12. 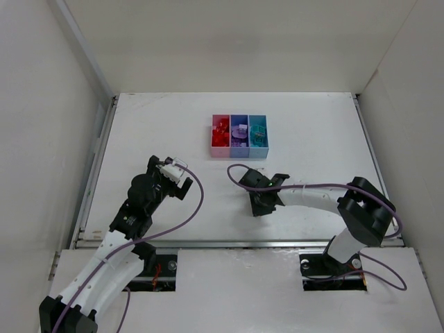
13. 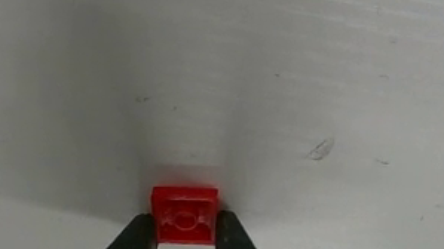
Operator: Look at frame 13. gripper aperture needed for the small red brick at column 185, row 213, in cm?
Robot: 1.6 centimeters.
